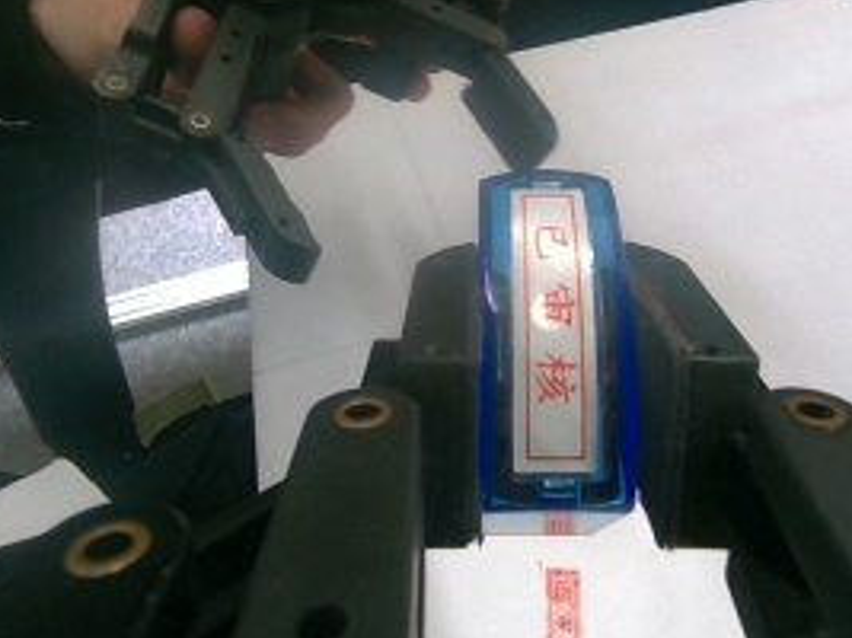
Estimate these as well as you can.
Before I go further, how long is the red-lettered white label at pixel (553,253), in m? 0.037
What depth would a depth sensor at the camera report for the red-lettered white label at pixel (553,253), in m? 0.091
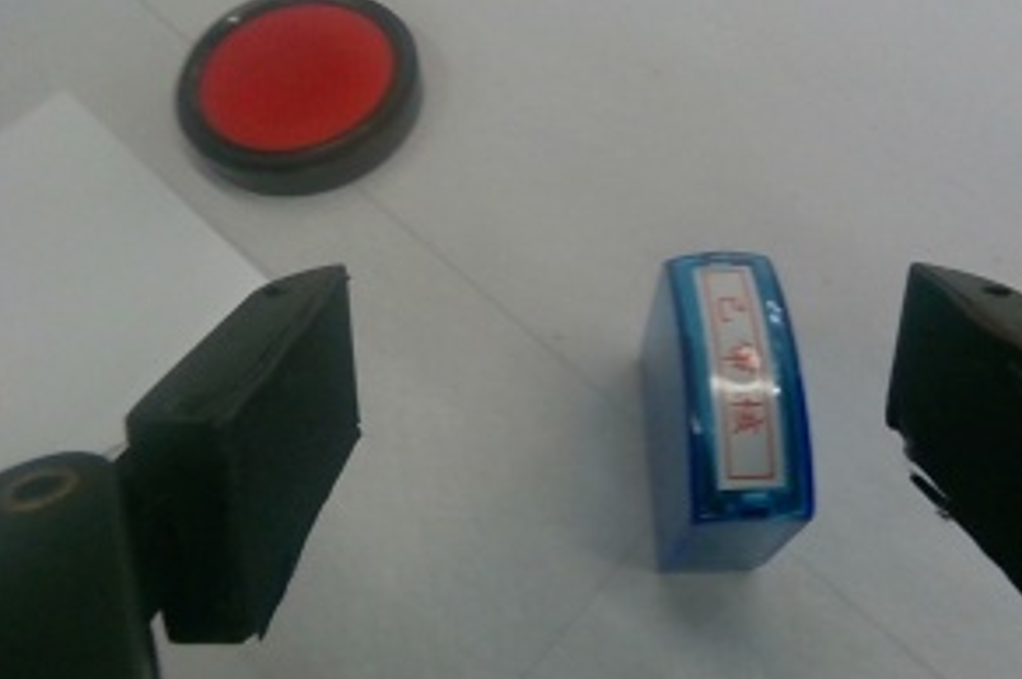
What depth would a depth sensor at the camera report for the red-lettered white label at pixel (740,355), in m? 0.122
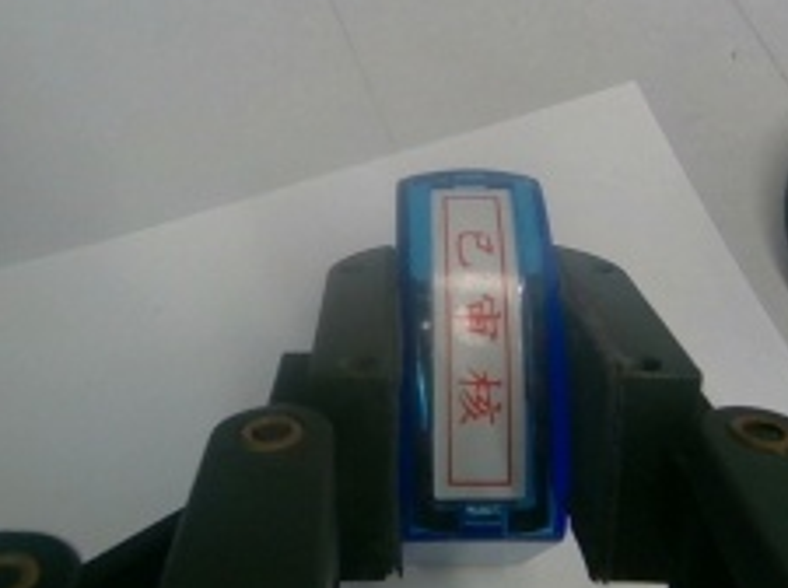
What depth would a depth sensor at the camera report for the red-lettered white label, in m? 0.088
